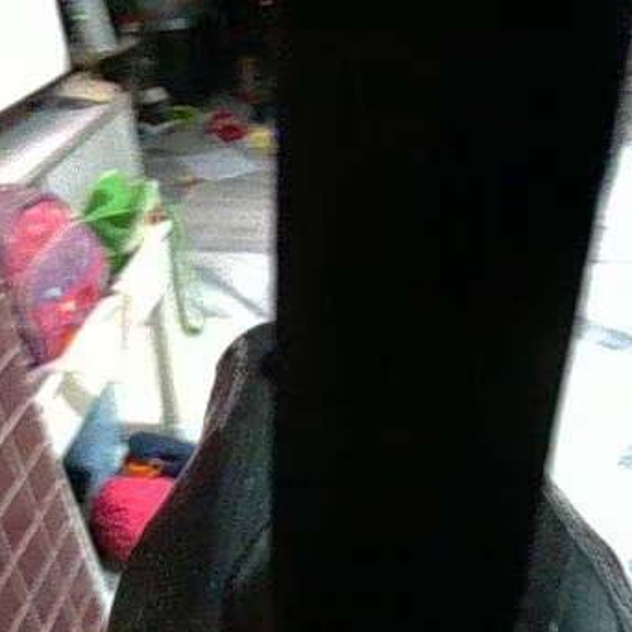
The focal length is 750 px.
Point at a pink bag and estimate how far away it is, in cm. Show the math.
Location: (56, 261)
Edges: (26, 188), (76, 331)
Size in the image = √((76 - 26)² + (331 - 188)²) = 151 px
Real size ≈ 17.6 cm
Depth = focal length · real size / size in the image = 750 · 17.6 / 151 = 87.4 cm
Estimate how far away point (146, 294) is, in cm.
101.2
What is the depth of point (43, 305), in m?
0.80
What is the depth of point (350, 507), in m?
0.06
